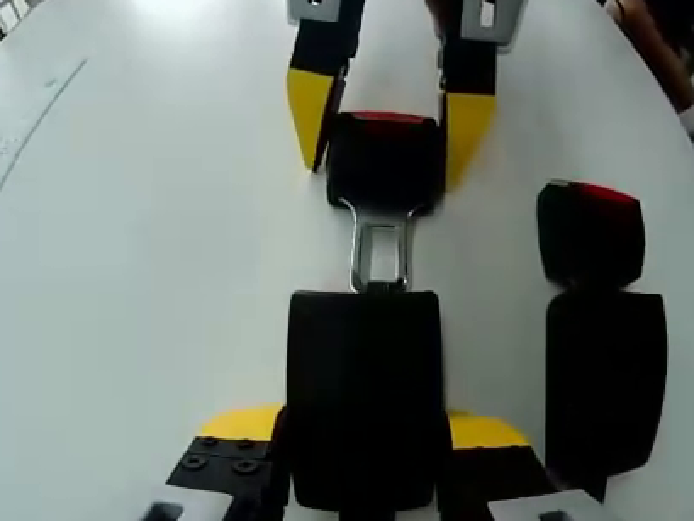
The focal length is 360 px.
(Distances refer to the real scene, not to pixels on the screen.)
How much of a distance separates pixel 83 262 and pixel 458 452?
0.195 meters

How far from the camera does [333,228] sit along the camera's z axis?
0.533 feet

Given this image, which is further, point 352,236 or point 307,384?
point 352,236

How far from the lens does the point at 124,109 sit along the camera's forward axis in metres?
0.205

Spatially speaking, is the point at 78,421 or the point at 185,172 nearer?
the point at 78,421

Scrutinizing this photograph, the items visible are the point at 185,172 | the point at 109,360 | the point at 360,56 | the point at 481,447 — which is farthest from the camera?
the point at 360,56

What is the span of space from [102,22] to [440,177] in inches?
17.17

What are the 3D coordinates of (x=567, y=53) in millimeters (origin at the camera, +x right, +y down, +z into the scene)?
(187, -173, 225)

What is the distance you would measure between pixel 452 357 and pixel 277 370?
7.1cm

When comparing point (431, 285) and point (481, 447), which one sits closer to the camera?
point (481, 447)

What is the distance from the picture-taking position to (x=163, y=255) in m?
0.159

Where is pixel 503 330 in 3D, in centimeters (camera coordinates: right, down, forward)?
(6.7, 3.1, 14.2)

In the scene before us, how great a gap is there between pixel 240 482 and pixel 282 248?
108 mm

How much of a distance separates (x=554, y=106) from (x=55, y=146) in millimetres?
365

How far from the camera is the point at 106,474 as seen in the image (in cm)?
11.5

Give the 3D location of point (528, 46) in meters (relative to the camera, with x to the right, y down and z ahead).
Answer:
(0.147, -0.171, 0.226)

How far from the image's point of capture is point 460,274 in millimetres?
153

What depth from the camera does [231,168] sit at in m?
0.178

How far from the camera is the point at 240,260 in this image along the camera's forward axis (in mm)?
157

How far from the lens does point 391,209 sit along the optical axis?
0.155 metres

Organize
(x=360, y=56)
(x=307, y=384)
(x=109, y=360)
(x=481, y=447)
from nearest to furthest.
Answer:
1. (x=481, y=447)
2. (x=307, y=384)
3. (x=109, y=360)
4. (x=360, y=56)

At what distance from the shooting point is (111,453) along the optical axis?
12.0 centimetres

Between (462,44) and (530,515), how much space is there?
0.515ft
